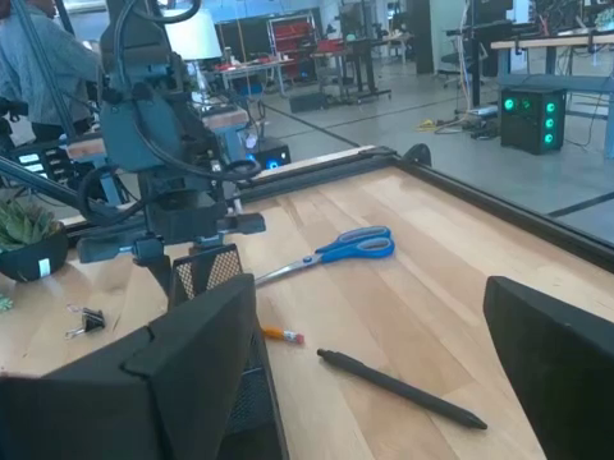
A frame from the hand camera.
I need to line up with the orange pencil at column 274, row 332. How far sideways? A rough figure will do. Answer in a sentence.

Relative to the jaws, the side-to-side position of the orange pencil at column 274, row 332 is 73 millimeters to the left.

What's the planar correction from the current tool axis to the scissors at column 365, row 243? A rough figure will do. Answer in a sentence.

To line the gripper up with the scissors at column 365, row 243 in its own frame, it should move 21 millimeters to the right and 144 millimeters down.

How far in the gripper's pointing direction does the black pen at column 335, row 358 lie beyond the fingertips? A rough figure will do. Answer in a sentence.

The axial distance from the jaws to the black pen at column 335, row 358 is 193 millimeters.

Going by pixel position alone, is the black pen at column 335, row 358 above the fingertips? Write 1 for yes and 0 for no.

0.

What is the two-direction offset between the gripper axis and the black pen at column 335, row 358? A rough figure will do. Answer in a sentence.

Aligning the claw with the black pen at column 335, row 358 in the tool frame takes 14 millimeters to the left and 170 millimeters down.

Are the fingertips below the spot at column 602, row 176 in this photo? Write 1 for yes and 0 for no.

1.

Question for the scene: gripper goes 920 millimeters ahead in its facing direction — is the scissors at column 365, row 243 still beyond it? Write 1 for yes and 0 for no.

0

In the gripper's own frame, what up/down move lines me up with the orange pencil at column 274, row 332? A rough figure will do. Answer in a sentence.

In the end effector's frame, the vertical correction needed to align with the orange pencil at column 274, row 332 is 178 millimeters down.

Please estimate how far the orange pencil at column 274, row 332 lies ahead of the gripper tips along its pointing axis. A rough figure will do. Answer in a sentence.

Along the tool axis, the orange pencil at column 274, row 332 sits beyond the tool tip by 241 millimeters.

